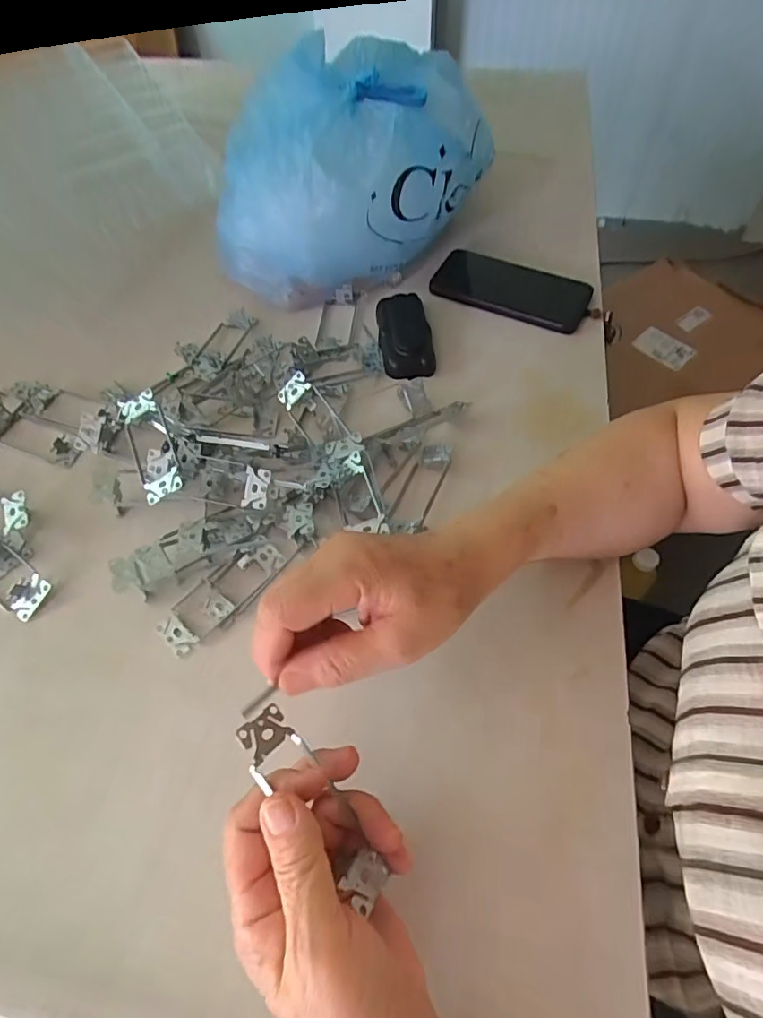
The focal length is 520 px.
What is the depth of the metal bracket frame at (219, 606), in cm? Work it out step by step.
Endpoints: (174, 653), (293, 545)
True size ≈ 12.3 cm
Size in the image = √((293 − 174)² + (653 − 545)²) = 161 px
Distance = focal length × true size ÷ size in the image = 520 × 12.3 ÷ 161 = 39.7 cm
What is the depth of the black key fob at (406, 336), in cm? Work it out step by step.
Endpoints: (397, 294), (411, 379)
True size ≈ 8.9 cm
Size in the image = √((411 − 397)² + (379 − 294)²) = 86 px
Distance = focal length × true size ÷ size in the image = 520 × 8.9 ÷ 86 = 53.8 cm
